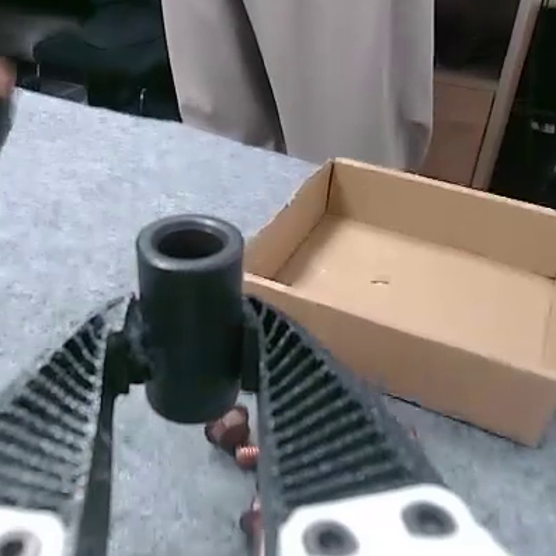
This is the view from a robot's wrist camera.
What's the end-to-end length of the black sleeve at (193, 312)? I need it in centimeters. The real-world length of the black sleeve at (193, 312) comes to approximately 4.2 cm.
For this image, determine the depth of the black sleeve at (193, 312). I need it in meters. The distance from the camera to the black sleeve at (193, 312) is 0.114 m.
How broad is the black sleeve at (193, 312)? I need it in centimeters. The black sleeve at (193, 312) has a width of 2.3 cm.
